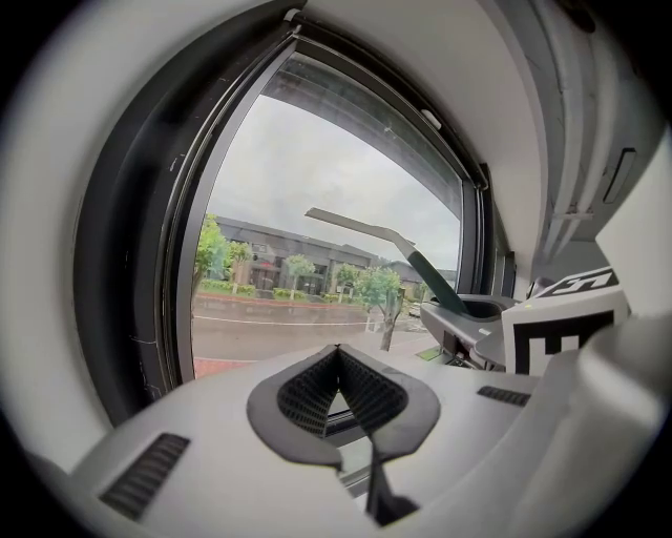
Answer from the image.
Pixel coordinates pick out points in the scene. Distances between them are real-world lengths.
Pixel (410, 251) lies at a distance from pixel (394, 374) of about 170 mm.
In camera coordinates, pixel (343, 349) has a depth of 96 mm.
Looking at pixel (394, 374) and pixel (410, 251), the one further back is pixel (410, 251).
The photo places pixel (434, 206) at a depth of 454 mm.
